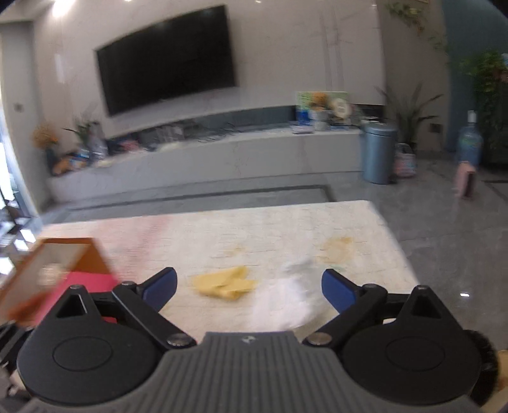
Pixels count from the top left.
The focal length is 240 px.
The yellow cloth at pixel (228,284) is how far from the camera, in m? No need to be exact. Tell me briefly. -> Measured from the camera, the yellow cloth at pixel (228,284) is 0.39 metres away.
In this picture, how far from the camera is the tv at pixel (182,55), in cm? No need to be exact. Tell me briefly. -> Along the camera's viewing axis, the tv at pixel (182,55) is 139 centimetres out.
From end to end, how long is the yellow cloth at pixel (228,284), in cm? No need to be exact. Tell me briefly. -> The physical length of the yellow cloth at pixel (228,284) comes to roughly 9 centimetres.
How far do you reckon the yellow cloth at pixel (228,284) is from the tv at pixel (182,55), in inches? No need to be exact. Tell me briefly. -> The yellow cloth at pixel (228,284) and the tv at pixel (182,55) are 66 inches apart.
